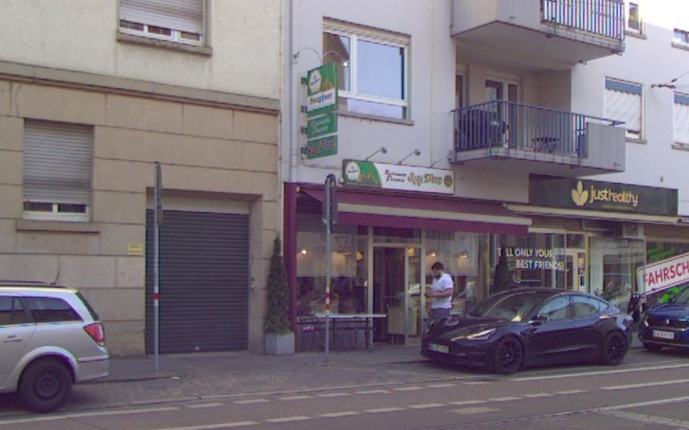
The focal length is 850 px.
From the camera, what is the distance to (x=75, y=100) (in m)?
14.4

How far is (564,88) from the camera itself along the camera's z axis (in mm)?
21914

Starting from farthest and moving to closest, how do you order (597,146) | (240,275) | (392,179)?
(597,146) > (392,179) > (240,275)

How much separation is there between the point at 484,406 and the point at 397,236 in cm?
1344

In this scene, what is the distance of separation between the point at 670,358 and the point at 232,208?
29.0 ft

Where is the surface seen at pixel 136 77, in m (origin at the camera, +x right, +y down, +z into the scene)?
(-3.68, -2.31, 14.92)

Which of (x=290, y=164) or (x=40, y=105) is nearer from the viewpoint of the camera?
(x=40, y=105)

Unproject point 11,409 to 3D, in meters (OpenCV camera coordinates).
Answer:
(-3.96, 2.23, 9.81)

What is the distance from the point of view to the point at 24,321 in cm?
1005

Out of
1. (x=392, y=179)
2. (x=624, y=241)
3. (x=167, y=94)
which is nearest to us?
(x=167, y=94)

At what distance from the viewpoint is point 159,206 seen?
51.0 feet

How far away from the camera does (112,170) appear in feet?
48.2

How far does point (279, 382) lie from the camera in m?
12.3

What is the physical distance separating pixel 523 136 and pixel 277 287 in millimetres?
9318

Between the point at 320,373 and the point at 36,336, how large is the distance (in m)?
4.68

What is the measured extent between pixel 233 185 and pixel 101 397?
6.20 metres

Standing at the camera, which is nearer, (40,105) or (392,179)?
(40,105)

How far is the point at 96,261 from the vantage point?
47.5 feet

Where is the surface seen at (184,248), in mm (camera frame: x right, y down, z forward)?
(-3034, 617, 15821)

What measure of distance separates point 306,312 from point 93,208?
4.61 m

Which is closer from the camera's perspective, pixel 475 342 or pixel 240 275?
pixel 475 342

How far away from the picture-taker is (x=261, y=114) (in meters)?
16.5

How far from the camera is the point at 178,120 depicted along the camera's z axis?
15.4m
